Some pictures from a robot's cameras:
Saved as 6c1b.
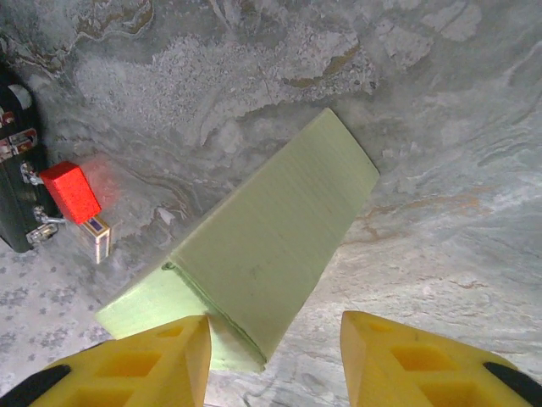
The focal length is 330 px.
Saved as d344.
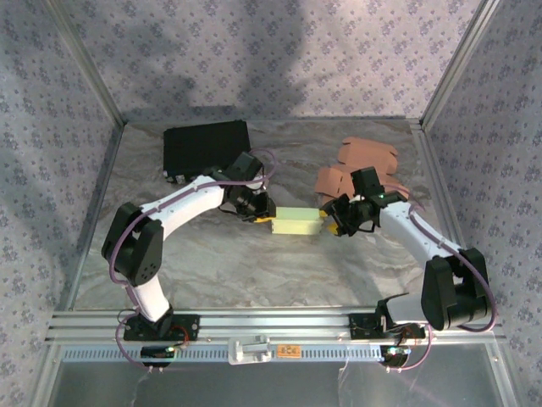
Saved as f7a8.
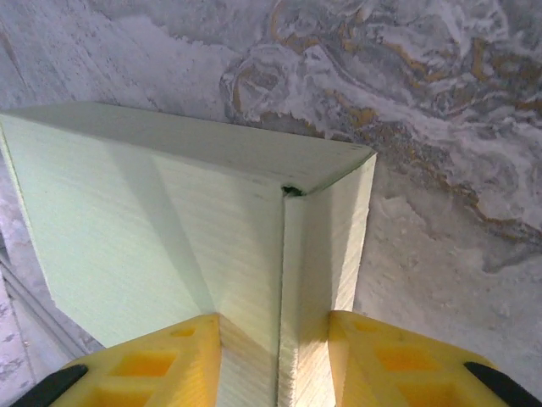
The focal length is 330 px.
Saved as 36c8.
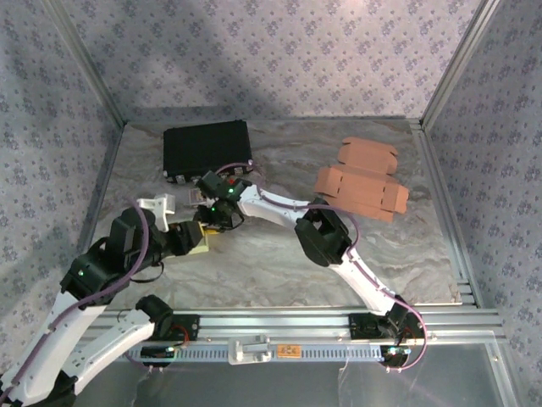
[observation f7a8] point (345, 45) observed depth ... 88 mm
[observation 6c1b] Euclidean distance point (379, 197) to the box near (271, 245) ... 80 mm
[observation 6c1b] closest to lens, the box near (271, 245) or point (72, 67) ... the box near (271, 245)
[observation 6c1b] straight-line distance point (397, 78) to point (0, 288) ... 830 mm
